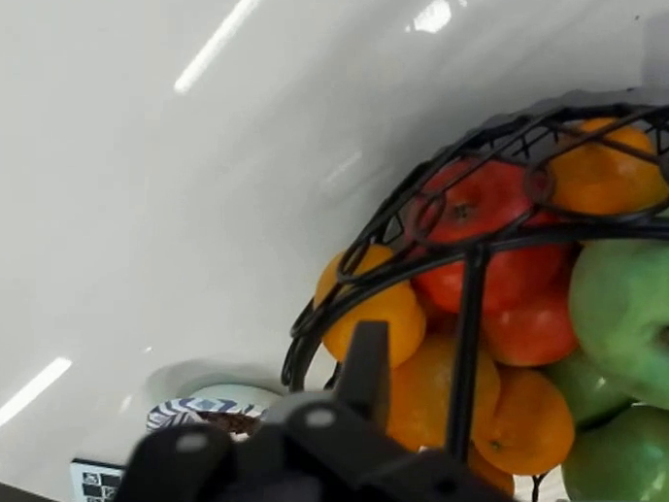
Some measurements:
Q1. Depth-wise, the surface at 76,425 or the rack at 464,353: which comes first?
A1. the rack at 464,353

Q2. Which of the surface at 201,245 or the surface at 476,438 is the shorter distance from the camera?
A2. the surface at 476,438

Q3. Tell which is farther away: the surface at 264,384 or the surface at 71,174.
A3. the surface at 264,384

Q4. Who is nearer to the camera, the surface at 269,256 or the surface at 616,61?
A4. the surface at 616,61

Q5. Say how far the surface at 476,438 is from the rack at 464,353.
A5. 14.9 cm

